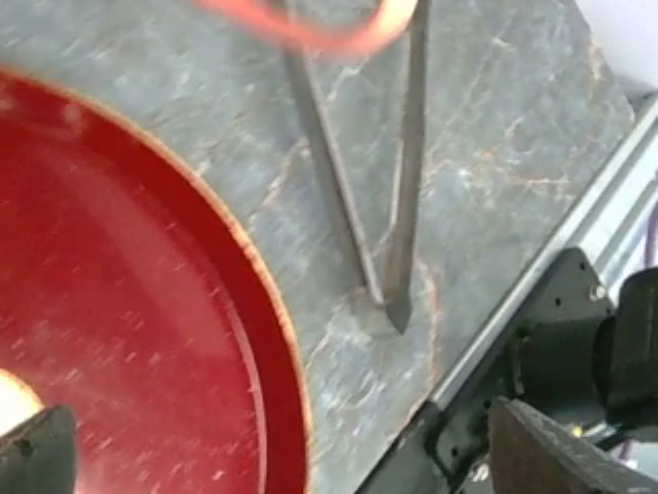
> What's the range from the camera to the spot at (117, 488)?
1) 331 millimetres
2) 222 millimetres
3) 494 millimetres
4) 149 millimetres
1
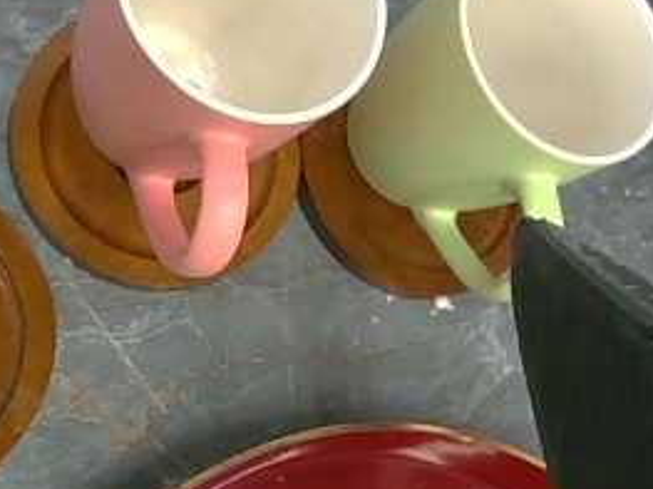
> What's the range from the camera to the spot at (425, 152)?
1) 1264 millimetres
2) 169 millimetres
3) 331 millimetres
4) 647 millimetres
3
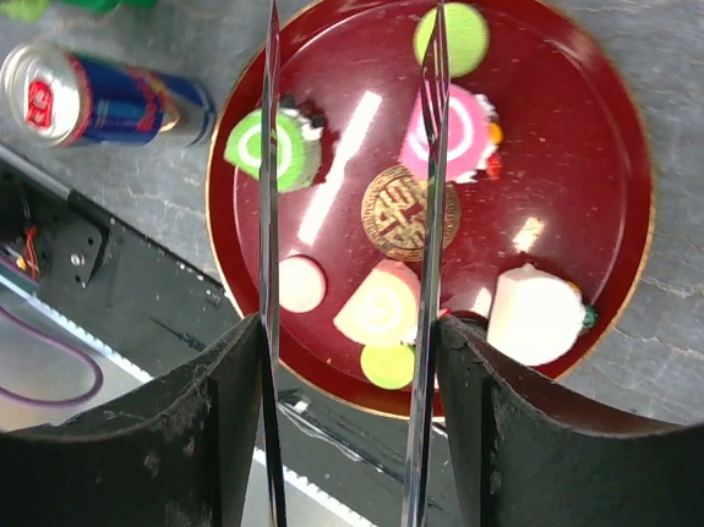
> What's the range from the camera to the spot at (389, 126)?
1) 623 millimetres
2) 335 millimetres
2
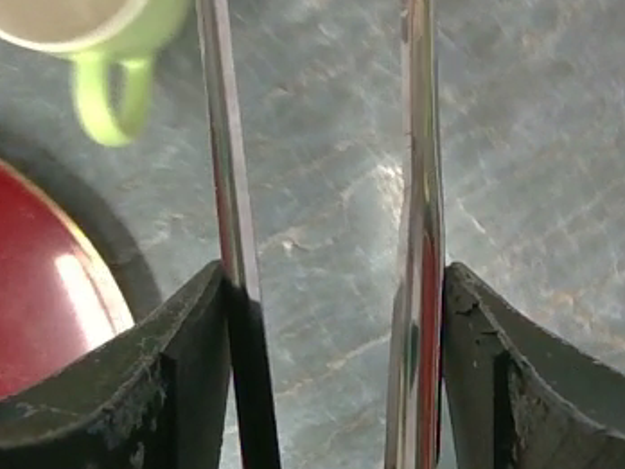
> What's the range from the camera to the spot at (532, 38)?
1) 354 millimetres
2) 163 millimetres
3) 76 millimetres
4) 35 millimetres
1
